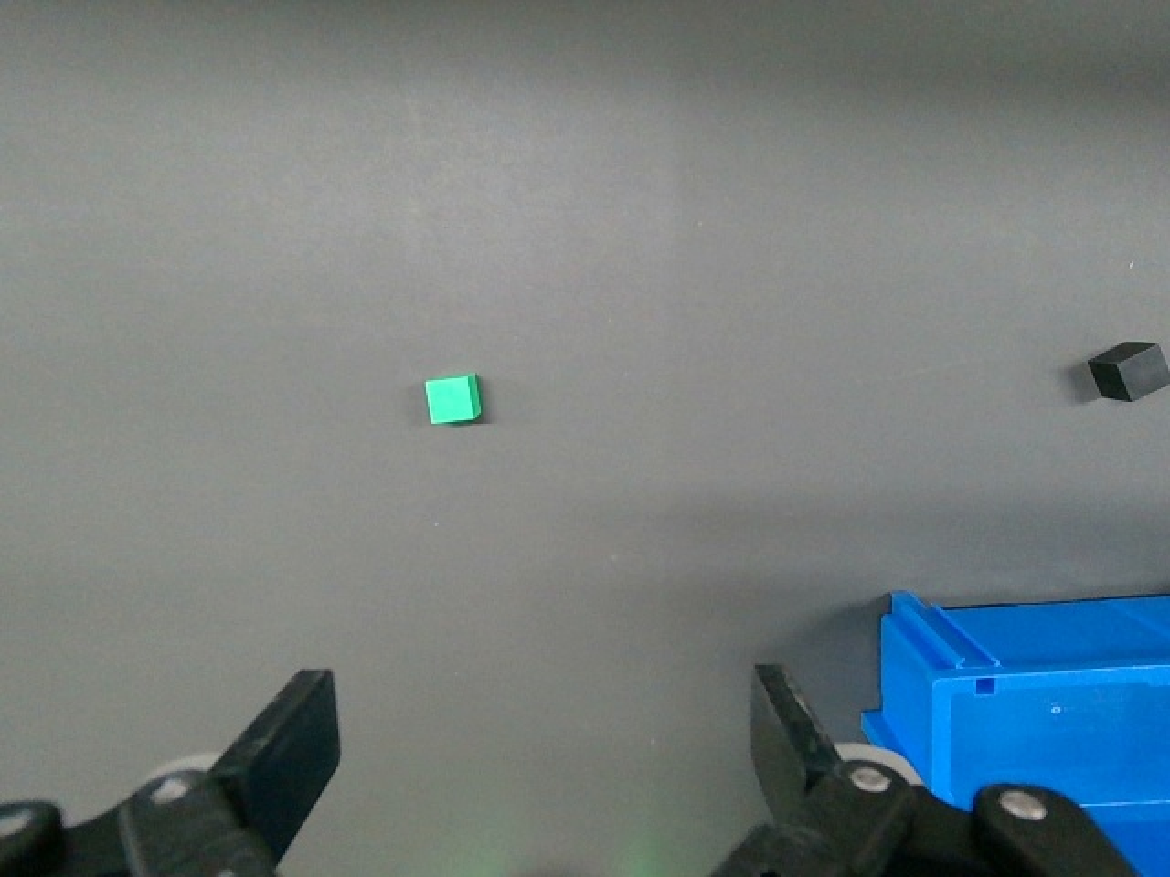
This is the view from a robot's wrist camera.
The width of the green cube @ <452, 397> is 4.3 centimeters.
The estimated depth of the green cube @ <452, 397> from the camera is 57.5 centimeters.
